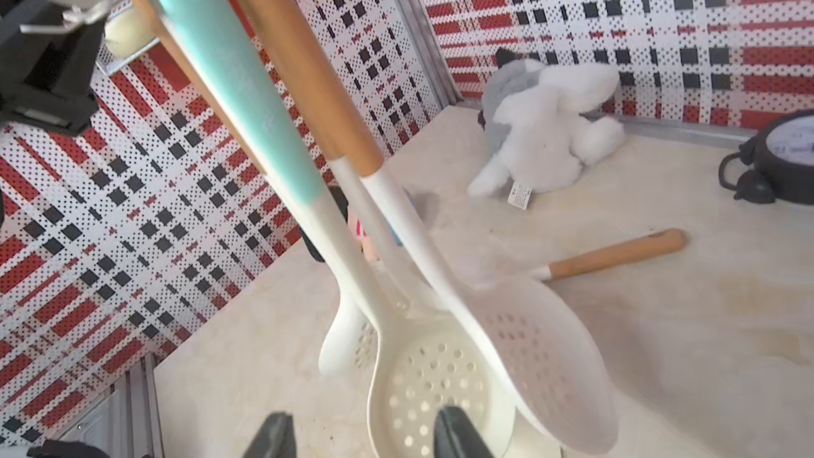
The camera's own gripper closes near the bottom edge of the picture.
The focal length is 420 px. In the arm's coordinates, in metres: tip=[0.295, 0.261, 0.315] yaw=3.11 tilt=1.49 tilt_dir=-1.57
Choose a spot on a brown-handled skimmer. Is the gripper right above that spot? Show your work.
Brown-handled skimmer: pixel (546, 354)
Spot straight below the gripper: below the picture
Gap right in the picture ~ 0.052 m
Gap up in the picture ~ 0.123 m
Picture right, in the arm's axes = (cos(yaw), sin(yaw)) = (cos(3.11), sin(3.11)) = (-1.000, 0.032)
Picture up, in the arm's axes = (-sin(yaw), cos(yaw)) = (-0.032, -1.000)
Move = gap right * picture right + gap up * picture up = 0.052 * (-1.000, 0.032) + 0.123 * (-0.032, -1.000) = (-0.056, -0.121) m
New position = tip + move = (0.295, 0.261) + (-0.056, -0.121) = (0.239, 0.140) m
Distance to move = sqrt((-0.056)**2 + (-0.121)**2) = 0.133 m
Lined up (within 0.02 m)? 0.133 >= 0.02, so no
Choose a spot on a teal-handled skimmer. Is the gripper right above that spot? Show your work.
Teal-handled skimmer: pixel (431, 394)
Spot straight below the gripper: below the picture
Gap right in the picture ~ -0.022 m
Gap up in the picture ~ 0.117 m
Picture right, in the arm's axes = (cos(yaw), sin(yaw)) = (cos(3.11), sin(3.11)) = (-1.000, 0.032)
Picture up, in the arm's axes = (-sin(yaw), cos(yaw)) = (-0.032, -1.000)
Move = gap right * picture right + gap up * picture up = -0.022 * (-1.000, 0.032) + 0.117 * (-0.032, -1.000) = (0.018, -0.118) m
New position = tip + move = (0.295, 0.261) + (0.018, -0.118) = (0.313, 0.143) m
Distance to move = sqrt(0.018**2 + (-0.118)**2) = 0.119 m
Lined up (within 0.02 m)? 0.119 >= 0.02, so no
